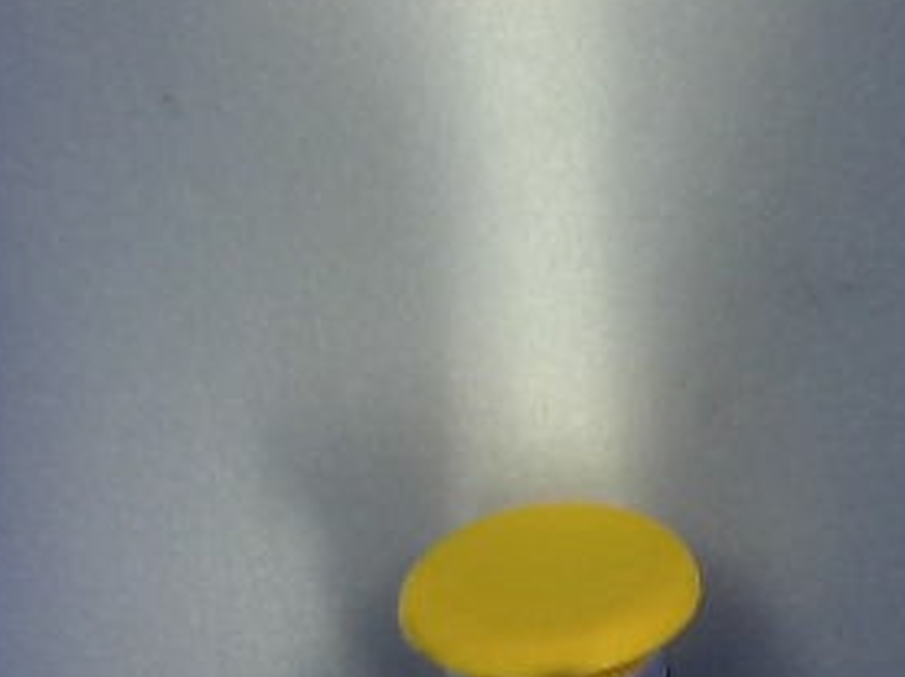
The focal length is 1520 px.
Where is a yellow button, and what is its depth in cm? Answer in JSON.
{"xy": [543, 600], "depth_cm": 19.5}
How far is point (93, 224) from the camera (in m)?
0.205
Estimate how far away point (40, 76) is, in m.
0.201
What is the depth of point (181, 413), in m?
0.211
